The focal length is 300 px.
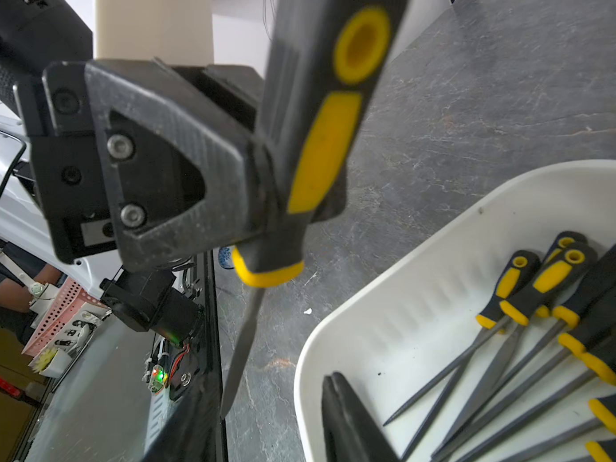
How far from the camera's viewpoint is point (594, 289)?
0.211 meters

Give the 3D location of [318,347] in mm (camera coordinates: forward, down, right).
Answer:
(243, 86, 6)

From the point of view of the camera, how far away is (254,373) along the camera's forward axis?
0.341 metres

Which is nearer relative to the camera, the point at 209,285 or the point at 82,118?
the point at 82,118

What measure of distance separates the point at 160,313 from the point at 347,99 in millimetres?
437

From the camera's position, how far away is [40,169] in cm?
9.5

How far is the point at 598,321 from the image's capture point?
0.200 m

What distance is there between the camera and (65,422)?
526 millimetres

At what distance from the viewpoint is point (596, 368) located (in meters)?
0.190

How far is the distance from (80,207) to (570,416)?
0.272 meters

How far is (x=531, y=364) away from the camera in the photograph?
0.216 metres

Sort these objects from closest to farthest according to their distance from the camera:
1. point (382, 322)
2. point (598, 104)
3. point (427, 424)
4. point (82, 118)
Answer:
1. point (82, 118)
2. point (427, 424)
3. point (382, 322)
4. point (598, 104)

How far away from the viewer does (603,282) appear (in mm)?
210

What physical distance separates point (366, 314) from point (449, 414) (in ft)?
0.254

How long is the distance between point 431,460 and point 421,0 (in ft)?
2.498

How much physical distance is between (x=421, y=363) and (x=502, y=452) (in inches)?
2.57

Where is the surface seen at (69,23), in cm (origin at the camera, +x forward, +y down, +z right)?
(13.3, -9.9, -12.2)

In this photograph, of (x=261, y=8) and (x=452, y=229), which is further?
(x=261, y=8)

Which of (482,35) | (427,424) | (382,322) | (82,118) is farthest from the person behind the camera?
(482,35)

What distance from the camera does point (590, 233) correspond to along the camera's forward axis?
0.740 feet

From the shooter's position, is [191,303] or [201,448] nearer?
[201,448]

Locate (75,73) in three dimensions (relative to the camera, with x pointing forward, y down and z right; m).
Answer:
(0.085, -0.047, -0.075)

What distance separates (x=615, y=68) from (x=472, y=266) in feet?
0.791
